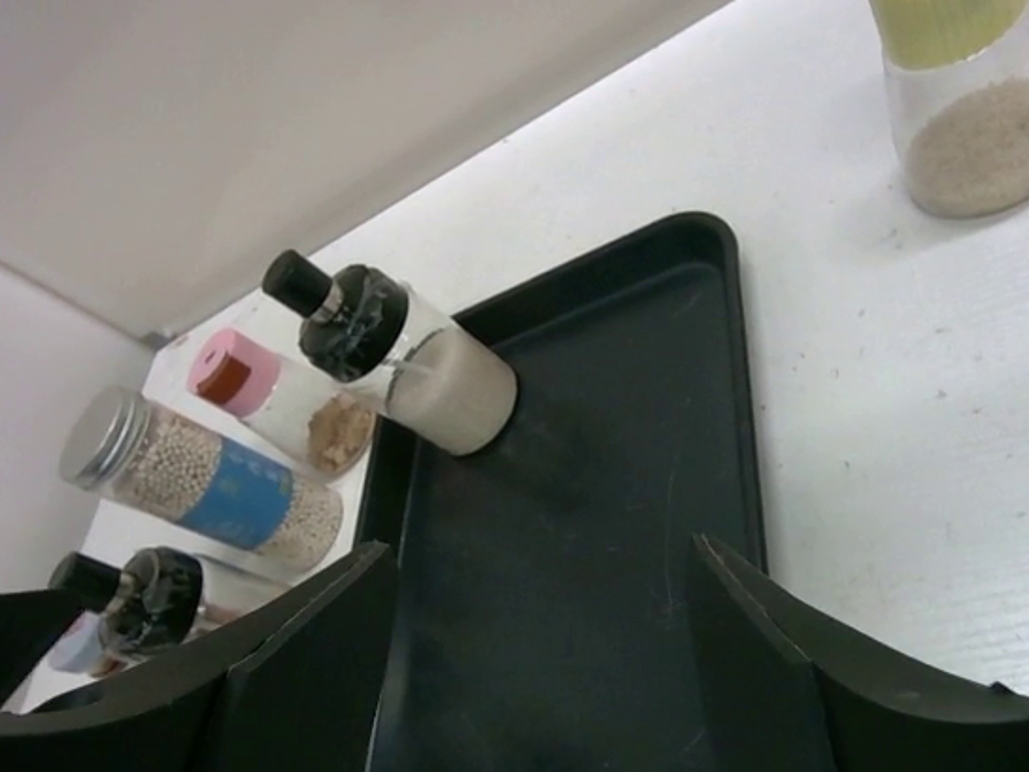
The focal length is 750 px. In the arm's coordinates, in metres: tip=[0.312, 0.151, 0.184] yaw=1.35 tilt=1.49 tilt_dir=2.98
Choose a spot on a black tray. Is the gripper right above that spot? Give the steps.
Black tray: pixel (542, 769)
Spot straight below the gripper: (828, 724)
Offset right in the picture ≈ -0.124 m
Offset up in the picture ≈ 0.002 m
Picture right, in the arm's axes = (cos(yaw), sin(yaw)) = (cos(1.35), sin(1.35)) = (0.219, 0.976)
Picture up, in the arm's axes = (-sin(yaw), cos(yaw)) = (-0.976, 0.219)
Move = offset right × picture right + offset up × picture up = -0.124 × (0.219, 0.976) + 0.002 × (-0.976, 0.219) = (-0.029, -0.121) m
Goal = tip + move = (0.312, 0.151) + (-0.029, -0.121) = (0.283, 0.030) m
Distance to move = √((-0.029)² + (-0.121)²) = 0.124 m
Lined up (within 0.02 m)? 0.124 ≥ 0.02, so no
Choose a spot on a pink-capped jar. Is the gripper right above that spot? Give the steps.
Pink-capped jar: pixel (282, 397)
Spot straight below the gripper: (828, 724)
Offset right in the picture ≈ -0.266 m
Offset up in the picture ≈ 0.223 m
Picture right, in the arm's axes = (cos(yaw), sin(yaw)) = (cos(1.35), sin(1.35)) = (0.219, 0.976)
Picture up, in the arm's axes = (-sin(yaw), cos(yaw)) = (-0.976, 0.219)
Move = offset right × picture right + offset up × picture up = -0.266 × (0.219, 0.976) + 0.223 × (-0.976, 0.219) = (-0.276, -0.211) m
Goal = tip + move = (0.312, 0.151) + (-0.276, -0.211) = (0.036, -0.060) m
Distance to move = √((-0.276)² + (-0.211)²) = 0.347 m
Lined up (within 0.02 m)? 0.347 ≥ 0.02, so no
